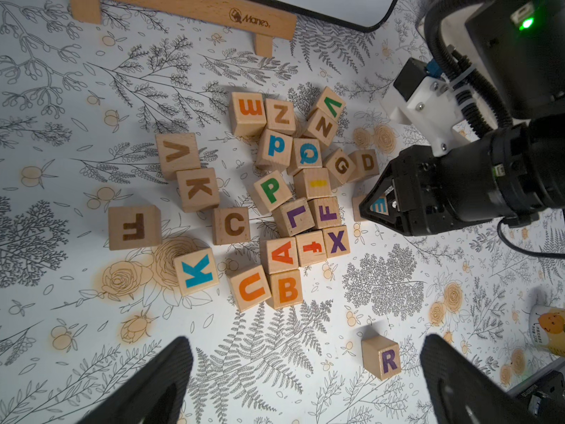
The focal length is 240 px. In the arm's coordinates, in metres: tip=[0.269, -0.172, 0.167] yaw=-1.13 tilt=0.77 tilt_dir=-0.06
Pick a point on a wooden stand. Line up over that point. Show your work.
Wooden stand: at (245, 15)
Where the gripper would land: (243, 298)
Offset right in the image ≈ -0.014 m
Offset up in the image ≈ 0.235 m
Image right, in the arm's axes = (cos(yaw), sin(yaw)) = (cos(-1.13), sin(-1.13)) = (0.427, -0.904)
Image up, in the arm's axes = (-sin(yaw), cos(yaw)) = (0.904, 0.427)
Move = offset right * image right + offset up * image up = -0.014 * (0.427, -0.904) + 0.235 * (0.904, 0.427) = (0.206, 0.113) m
New position = tip + move = (0.269, -0.172) + (0.206, 0.113) = (0.475, -0.059) m
Distance to move = sqrt(0.206^2 + 0.113^2) = 0.235 m
Lined up before the move (within 0.02 m)? 0.235 >= 0.02, so no
